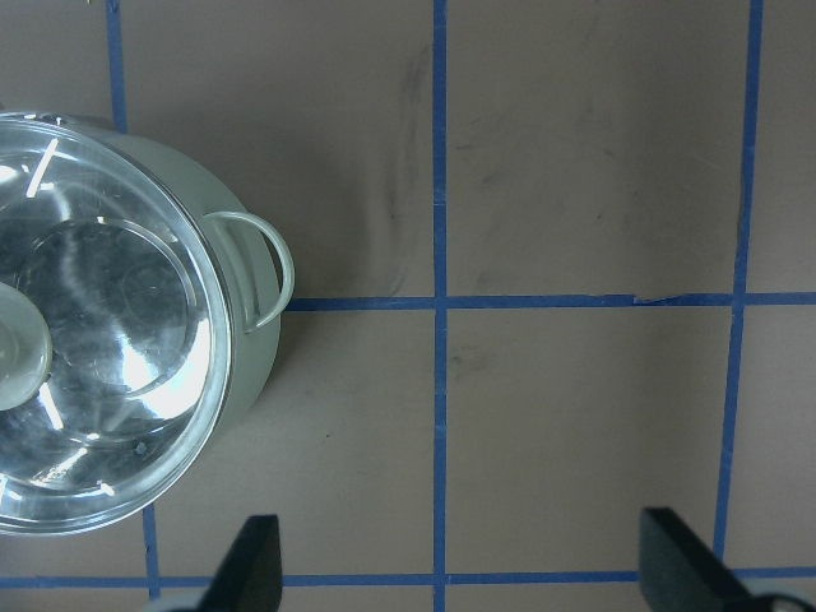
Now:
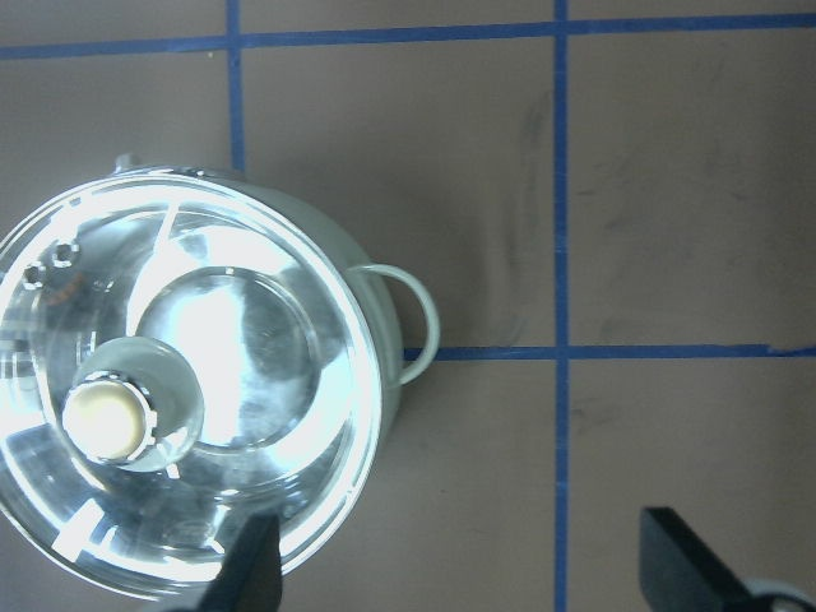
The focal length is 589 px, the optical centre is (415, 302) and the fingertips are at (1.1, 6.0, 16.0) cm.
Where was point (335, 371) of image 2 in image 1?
[206, 320]
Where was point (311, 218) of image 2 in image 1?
[177, 167]
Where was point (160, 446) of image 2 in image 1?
[4, 386]
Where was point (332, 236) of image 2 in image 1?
[196, 184]
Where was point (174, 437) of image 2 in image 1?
[19, 378]
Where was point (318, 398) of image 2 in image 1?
[195, 348]
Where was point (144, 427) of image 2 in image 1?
out of view
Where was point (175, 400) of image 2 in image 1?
[19, 342]
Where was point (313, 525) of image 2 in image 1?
[171, 464]
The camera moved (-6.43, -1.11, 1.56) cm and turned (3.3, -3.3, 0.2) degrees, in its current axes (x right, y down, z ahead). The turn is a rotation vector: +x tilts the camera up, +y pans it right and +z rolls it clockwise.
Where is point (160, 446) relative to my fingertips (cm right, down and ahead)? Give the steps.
Same point in image 1: (4, 386)
Lens distortion: small
With the camera's turn undone = (4, 386) rotated by (-3.3, 3.3, -0.2) degrees = (49, 418)
Parallax in x = 49 - 160 = -111 px
Pixels from centre = 49 - 415 = -366 px
Depth = (focal length * move right - pixels from centre * move ahead) / parallax = (589 * (-6.43) - (-366) * 1.56) / (-111) = (-3787.27 - (-570.96)) / (-111) = -3216.31 / (-111) = 29.0 cm
Right of the camera = (x - centre x) * depth / focal length = (160 - 415) * 29.0 / 589 = -12.6 cm
Down from the camera = (y - centre y) * depth / focal length = (446 - 302) * 29.0 / 589 = 7.1 cm
From the fingertips = (right, down, depth) - fingertips = (-12.6, 7.1, 29.0) - (1.1, 6.0, 16.0) = (-13.7, 1.1, 13.0) cm
Between the fingers? no
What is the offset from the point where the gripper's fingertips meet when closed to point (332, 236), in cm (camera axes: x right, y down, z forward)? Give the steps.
Same point in image 1: (196, 184)
Lens distortion: small
With the camera's turn undone = (196, 184) rotated by (-3.3, 3.3, -0.2) degrees = (235, 222)
Parallax in x = 235 - 332 = -97 px
Pixels from centre = 235 - 415 = -180 px
Depth = (focal length * move right - pixels from centre * move ahead) / parallax = (589 * (-6.43) - (-180) * 1.56) / (-97) = (-3787.27 - (-280.8)) / (-97) = -3506.47 / (-97) = 36.1 cm
Right of the camera = (x - centre x) * depth / focal length = (332 - 415) * 36.1 / 589 = -5.1 cm
Down from the camera = (y - centre y) * depth / focal length = (236 - 302) * 36.1 / 589 = -4.0 cm
From the fingertips = (right, down, depth) - fingertips = (-5.1, -4.0, 36.1) - (1.1, 6.0, 16.0) = (-6.2, -10.0, 20.1) cm
Between the fingers? no
